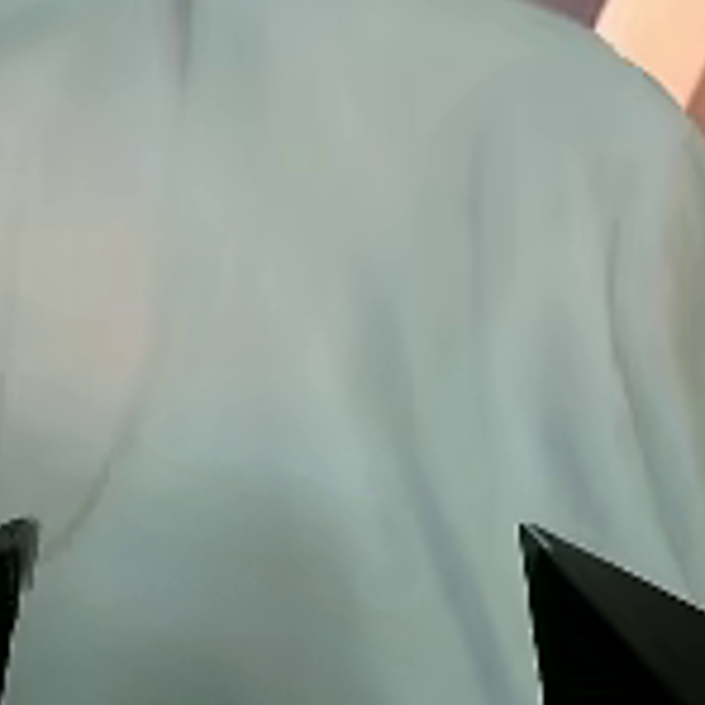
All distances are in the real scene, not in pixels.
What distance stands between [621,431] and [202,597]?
0.382 ft

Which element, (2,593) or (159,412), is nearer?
(2,593)

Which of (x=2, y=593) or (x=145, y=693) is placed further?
(x=145, y=693)

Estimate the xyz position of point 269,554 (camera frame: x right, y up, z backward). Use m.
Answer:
(-0.021, -0.051, -0.271)

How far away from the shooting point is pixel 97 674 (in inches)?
10.53

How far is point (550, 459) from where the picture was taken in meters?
0.287

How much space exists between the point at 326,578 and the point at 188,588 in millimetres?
35

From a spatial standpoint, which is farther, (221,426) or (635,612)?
(221,426)

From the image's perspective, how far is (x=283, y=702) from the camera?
275 mm

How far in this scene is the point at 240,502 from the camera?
27.0 centimetres

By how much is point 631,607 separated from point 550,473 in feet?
0.473

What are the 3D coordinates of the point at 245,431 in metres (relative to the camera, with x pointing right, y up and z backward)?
(-0.027, -0.020, -0.270)

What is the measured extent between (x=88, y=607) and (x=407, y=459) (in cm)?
8.9

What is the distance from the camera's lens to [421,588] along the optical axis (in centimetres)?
28.0

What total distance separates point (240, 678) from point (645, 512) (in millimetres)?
115

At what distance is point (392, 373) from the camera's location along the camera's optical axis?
0.915 ft

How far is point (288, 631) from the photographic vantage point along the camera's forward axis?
273 millimetres

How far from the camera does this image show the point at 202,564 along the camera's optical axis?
0.885 feet

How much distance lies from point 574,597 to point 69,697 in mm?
165

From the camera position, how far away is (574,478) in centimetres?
28.8

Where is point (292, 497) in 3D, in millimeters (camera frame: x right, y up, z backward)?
(-15, -36, -272)
